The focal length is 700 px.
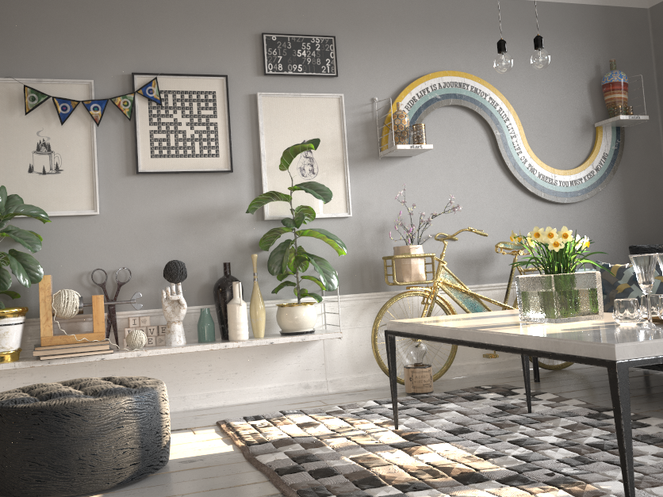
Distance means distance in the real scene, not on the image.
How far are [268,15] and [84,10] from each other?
1124 mm

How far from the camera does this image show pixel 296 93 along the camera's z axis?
14.5 ft

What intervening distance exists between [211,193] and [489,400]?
1987 millimetres

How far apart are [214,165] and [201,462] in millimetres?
1935

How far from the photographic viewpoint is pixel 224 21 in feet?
14.2

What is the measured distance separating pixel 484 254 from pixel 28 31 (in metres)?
3.20

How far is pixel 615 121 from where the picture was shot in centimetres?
505

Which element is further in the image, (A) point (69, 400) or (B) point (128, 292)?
(B) point (128, 292)

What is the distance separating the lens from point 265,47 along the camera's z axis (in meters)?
4.38

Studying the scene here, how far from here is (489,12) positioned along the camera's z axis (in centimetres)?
498

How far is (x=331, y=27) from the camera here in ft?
15.0

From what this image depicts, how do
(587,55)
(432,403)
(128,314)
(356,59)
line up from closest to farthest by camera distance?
1. (432,403)
2. (128,314)
3. (356,59)
4. (587,55)

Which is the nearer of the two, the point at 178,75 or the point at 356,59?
the point at 178,75

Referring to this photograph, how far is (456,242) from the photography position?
4781 mm

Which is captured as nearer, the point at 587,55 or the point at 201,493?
the point at 201,493

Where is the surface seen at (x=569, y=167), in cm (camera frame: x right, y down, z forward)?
(172, -59, 513)

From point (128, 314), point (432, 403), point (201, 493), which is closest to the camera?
point (201, 493)

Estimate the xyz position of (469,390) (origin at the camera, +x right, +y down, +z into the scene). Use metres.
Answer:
(0.78, 0.81, 4.06)

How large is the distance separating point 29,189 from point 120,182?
0.50 metres

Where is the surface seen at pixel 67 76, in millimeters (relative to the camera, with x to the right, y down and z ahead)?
(-1533, -1000, 3992)

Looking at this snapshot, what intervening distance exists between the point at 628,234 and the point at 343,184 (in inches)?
89.3

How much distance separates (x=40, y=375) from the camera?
12.7 ft

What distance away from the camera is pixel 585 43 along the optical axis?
17.2ft
